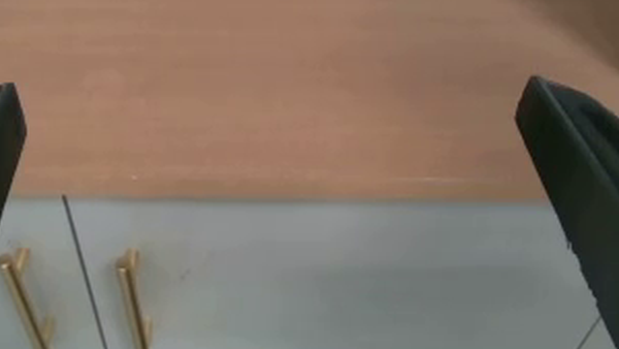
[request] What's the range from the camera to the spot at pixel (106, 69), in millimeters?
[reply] 469 millimeters
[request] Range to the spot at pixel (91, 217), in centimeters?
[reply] 41.3 centimeters
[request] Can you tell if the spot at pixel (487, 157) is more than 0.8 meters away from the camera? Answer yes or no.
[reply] no
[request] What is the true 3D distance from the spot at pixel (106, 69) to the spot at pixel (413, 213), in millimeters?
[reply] 237 millimeters
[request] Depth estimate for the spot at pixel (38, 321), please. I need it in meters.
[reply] 0.510 meters
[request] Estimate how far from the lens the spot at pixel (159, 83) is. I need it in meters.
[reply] 0.462 meters
